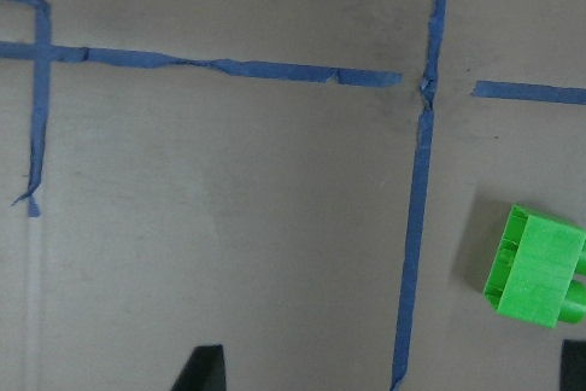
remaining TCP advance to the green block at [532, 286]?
0.169 meters more.
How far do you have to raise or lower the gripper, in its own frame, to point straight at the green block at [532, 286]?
Shift 0.039 meters down.
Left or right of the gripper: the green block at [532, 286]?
Right, as far as I can tell.
